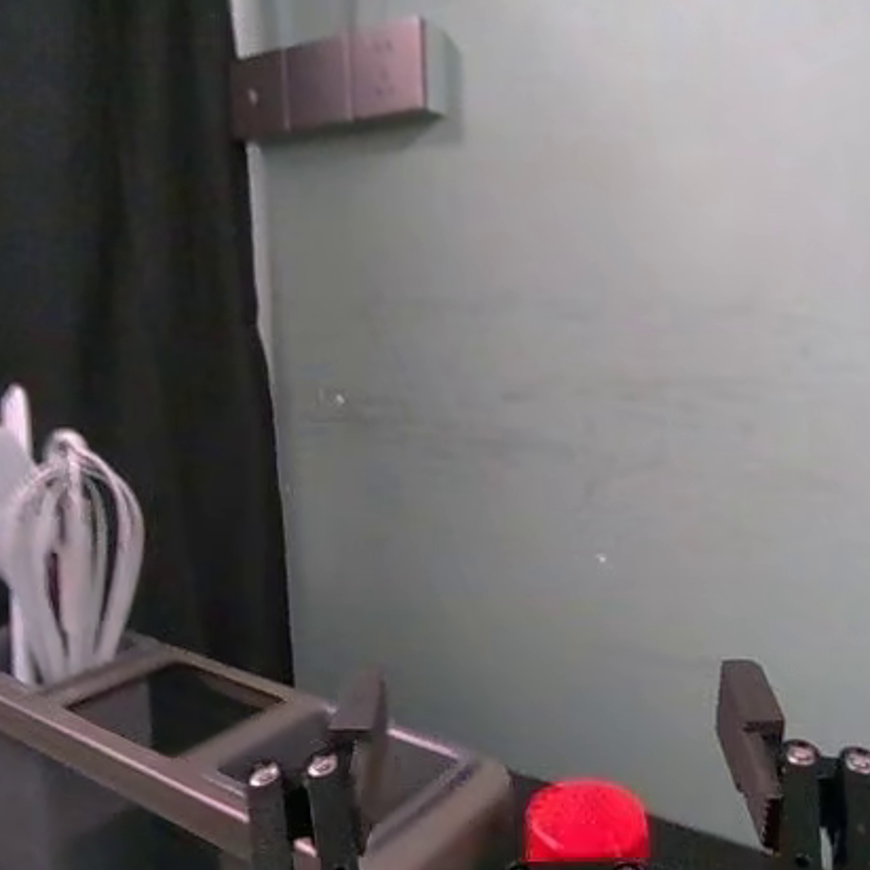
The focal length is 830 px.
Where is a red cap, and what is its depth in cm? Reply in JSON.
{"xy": [585, 820], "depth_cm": 19.9}
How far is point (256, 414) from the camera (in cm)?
95.6
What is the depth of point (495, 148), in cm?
81.1
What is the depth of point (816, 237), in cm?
67.5
